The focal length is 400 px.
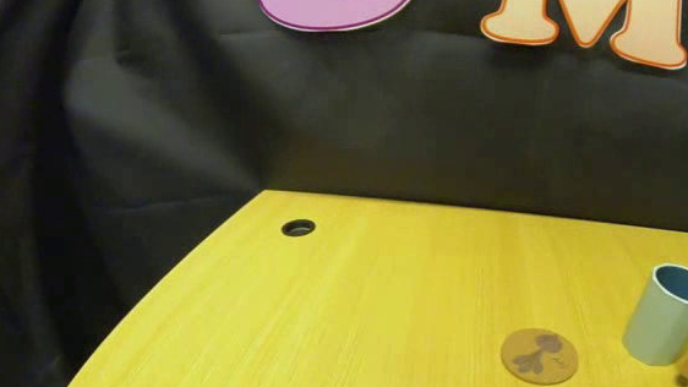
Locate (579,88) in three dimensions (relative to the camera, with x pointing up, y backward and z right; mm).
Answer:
(186, -473, 320)

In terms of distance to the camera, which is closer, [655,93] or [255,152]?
[655,93]

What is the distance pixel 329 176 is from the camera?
2.263ft

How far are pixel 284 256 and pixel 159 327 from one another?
0.21 metres

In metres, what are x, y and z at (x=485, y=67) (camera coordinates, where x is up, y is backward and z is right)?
(0.210, -0.511, 0.186)

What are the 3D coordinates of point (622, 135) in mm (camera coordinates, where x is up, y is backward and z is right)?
(118, -477, 406)

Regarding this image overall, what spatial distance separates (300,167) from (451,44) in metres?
0.34

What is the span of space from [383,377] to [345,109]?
442 millimetres

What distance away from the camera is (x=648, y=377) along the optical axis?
0.26 m

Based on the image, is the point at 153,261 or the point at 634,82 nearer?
the point at 634,82

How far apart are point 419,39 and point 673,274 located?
0.49 m

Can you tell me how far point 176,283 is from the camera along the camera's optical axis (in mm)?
511

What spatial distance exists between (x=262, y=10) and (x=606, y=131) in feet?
1.93

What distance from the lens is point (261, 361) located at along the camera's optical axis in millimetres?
373

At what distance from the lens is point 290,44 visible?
59.5cm

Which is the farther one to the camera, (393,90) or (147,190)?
(147,190)

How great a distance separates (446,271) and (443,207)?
181 millimetres

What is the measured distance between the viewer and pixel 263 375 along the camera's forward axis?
356 millimetres

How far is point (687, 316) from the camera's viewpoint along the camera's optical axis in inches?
9.23

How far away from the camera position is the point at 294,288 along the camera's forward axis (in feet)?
1.61

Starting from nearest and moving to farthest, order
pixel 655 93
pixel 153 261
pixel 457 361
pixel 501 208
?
pixel 457 361 < pixel 655 93 < pixel 501 208 < pixel 153 261

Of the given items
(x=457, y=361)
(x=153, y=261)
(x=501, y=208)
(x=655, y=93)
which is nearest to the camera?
(x=457, y=361)

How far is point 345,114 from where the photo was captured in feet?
2.02
